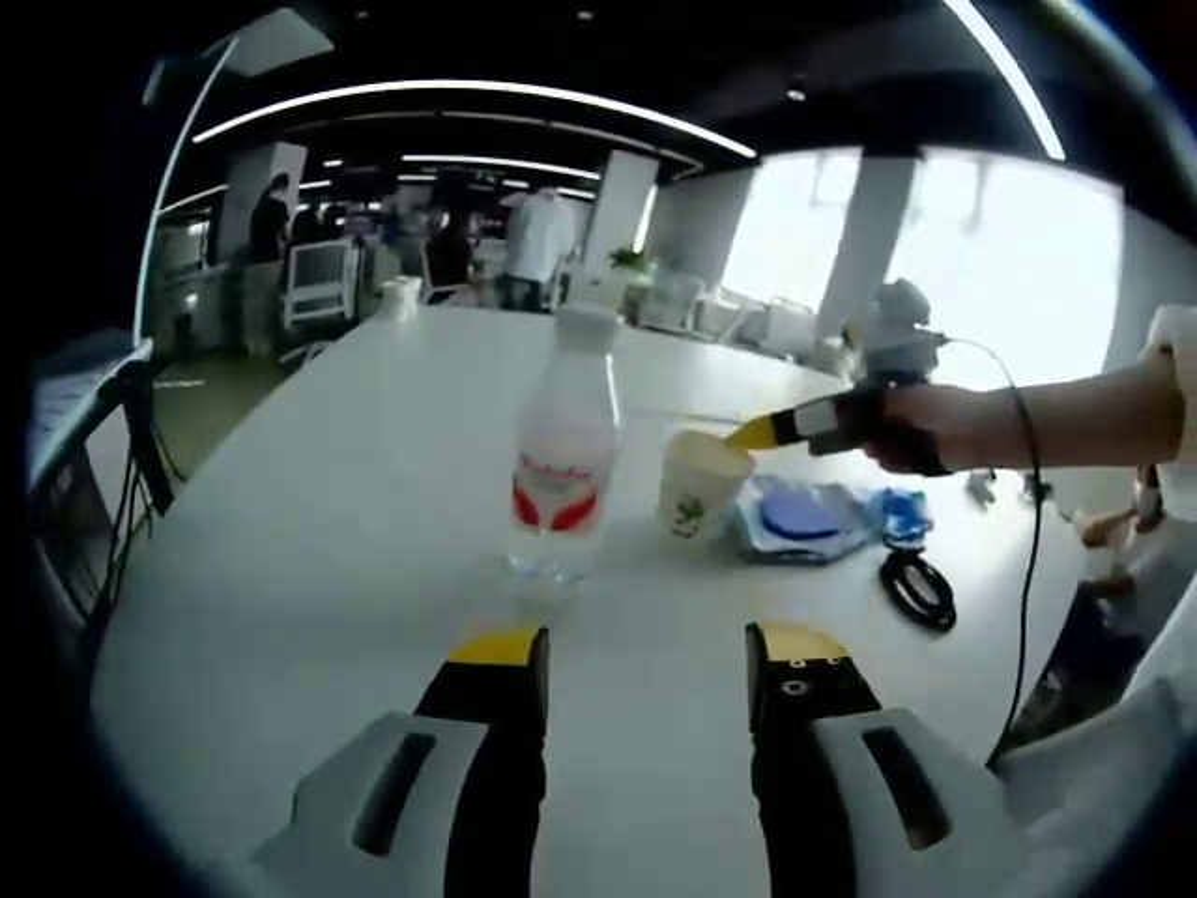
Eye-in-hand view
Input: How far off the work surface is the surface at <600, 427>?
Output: 12.4 centimeters
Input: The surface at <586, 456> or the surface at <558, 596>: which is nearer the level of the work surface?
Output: the surface at <558, 596>
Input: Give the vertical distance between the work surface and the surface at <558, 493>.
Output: 8.9 centimeters
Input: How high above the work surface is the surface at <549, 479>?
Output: 9.7 centimeters
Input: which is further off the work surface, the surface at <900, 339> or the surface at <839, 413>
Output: the surface at <900, 339>
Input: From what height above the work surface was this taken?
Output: 20.4 centimeters
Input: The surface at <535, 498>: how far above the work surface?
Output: 8.3 centimeters
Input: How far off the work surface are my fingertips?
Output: 10.2 centimeters
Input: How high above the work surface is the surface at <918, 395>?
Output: 18.2 centimeters
